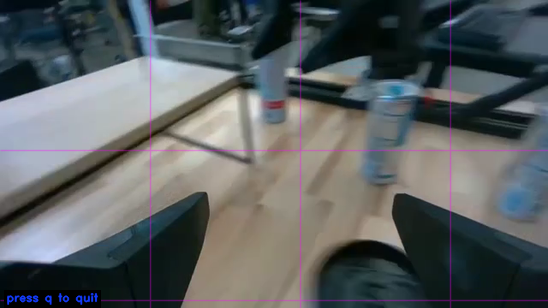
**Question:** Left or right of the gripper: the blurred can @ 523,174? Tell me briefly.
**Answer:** Easy: right.

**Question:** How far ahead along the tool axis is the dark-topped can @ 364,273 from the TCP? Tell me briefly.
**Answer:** 12.5 cm ahead.

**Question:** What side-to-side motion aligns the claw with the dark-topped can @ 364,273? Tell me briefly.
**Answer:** 7.8 cm right.

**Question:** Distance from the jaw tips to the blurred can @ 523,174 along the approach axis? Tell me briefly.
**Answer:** About 18.2 cm along the axis.

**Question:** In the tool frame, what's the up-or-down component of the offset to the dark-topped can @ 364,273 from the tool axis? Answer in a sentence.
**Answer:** The dark-topped can @ 364,273 is 15.0 cm down.

